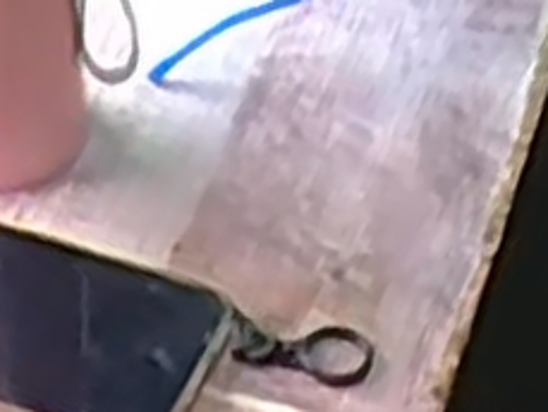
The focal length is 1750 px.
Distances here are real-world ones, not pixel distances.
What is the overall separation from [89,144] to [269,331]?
0.382 ft

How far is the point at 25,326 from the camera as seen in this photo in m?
0.61

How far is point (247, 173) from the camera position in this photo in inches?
26.66

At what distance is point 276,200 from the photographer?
0.67 m

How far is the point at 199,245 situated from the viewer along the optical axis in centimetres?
63.8

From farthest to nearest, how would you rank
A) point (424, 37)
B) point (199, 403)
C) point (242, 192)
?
point (424, 37)
point (242, 192)
point (199, 403)

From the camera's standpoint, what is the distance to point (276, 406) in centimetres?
59.0

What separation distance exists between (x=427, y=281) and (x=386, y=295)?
0.02 meters

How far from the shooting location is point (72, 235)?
25.32 inches

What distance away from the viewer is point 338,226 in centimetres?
66.1

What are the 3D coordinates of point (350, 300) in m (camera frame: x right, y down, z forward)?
(0.028, 0.034, 0.628)

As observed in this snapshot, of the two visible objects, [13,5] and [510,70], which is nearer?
[13,5]

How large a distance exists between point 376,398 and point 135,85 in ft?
0.62

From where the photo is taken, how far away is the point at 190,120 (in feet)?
2.30

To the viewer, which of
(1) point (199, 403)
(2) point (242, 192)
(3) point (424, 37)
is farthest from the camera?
(3) point (424, 37)

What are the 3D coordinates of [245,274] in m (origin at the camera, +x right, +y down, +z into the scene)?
(-0.010, 0.025, 0.631)

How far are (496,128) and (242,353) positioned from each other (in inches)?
6.43

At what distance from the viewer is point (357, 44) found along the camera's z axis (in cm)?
74.0

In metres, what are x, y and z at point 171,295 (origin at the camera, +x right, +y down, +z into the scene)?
(-0.036, 0.031, 0.613)

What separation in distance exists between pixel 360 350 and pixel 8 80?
0.16m

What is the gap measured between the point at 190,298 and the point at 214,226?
0.05 metres

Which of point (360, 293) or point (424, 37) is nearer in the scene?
point (360, 293)

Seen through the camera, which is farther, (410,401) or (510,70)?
(510,70)
